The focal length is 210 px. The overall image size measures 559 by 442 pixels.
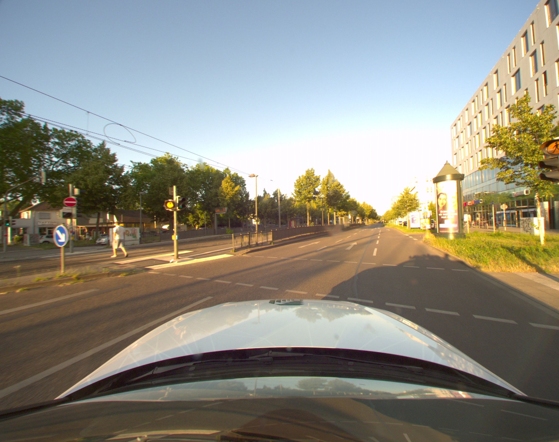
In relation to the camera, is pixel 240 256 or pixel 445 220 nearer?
pixel 240 256

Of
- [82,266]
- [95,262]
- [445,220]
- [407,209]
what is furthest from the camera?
[407,209]

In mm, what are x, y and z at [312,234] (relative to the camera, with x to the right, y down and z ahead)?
(3233, 1555, 22967)

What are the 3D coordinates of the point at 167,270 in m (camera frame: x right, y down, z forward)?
(-3.97, 1.71, 7.19)

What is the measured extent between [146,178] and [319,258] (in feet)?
126

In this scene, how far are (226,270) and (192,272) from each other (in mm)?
1057

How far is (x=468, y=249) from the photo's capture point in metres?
9.06

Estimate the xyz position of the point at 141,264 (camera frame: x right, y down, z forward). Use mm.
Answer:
(-5639, 1746, 8323)

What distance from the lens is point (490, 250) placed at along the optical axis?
835 centimetres

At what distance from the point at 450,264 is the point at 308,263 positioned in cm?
512

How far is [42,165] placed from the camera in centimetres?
2735

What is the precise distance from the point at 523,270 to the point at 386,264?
3618 millimetres

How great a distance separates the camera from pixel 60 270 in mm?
7216

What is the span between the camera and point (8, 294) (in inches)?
190

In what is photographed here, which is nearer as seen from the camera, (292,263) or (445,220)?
(292,263)

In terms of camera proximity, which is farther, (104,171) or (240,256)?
(104,171)

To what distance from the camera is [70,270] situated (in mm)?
7187

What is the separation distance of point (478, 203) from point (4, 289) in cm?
5633

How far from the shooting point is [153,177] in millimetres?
34254

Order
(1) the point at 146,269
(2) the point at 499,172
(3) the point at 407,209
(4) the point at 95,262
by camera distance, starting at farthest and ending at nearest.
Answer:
1. (3) the point at 407,209
2. (2) the point at 499,172
3. (4) the point at 95,262
4. (1) the point at 146,269

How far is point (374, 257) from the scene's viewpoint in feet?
30.6

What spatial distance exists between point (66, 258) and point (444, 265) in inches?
667

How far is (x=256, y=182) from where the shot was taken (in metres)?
13.5
